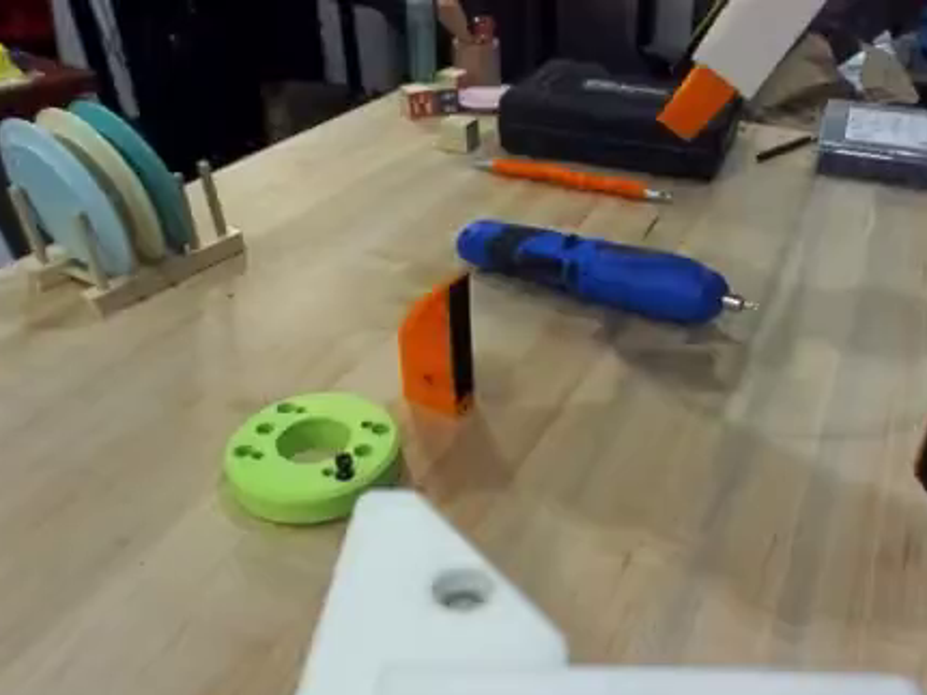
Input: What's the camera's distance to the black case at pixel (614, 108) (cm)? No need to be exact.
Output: Approximately 77 centimetres.
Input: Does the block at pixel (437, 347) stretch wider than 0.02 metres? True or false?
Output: true
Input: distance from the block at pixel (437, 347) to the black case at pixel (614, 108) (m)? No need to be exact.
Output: Around 0.44 metres, point to point.
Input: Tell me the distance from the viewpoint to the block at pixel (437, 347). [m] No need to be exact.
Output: Roughly 0.44 metres from the viewpoint.
